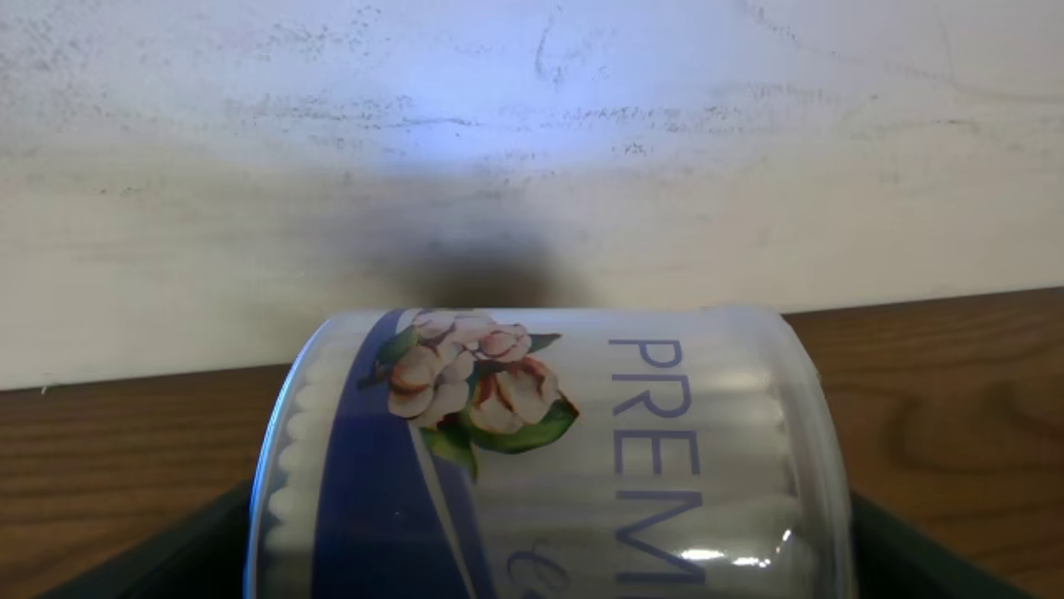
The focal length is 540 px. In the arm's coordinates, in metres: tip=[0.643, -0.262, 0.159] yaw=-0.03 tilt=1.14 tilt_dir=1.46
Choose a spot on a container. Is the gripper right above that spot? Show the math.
Container: pixel (522, 455)
Spot straight below the gripper: (530, 491)
Offset right in the image ≈ -0.005 m
Offset up in the image ≈ -0.002 m
Image right, in the arm's axes = (cos(yaw), sin(yaw)) = (cos(-0.03), sin(-0.03)) = (1.000, -0.030)
Image up, in the arm's axes = (-sin(yaw), cos(yaw)) = (0.030, 1.000)
Move = offset right × image right + offset up × image up = -0.005 × (1.000, -0.030) + (-0.002) × (0.030, 1.000) = (-0.005, -0.002) m
Goal = tip + move = (0.643, -0.262) + (-0.005, -0.002) = (0.638, -0.264) m
Distance to move = √((-0.005)² + (-0.002)²) = 0.005 m
Lined up (within 0.02 m)? 0.005 < 0.02, so yes
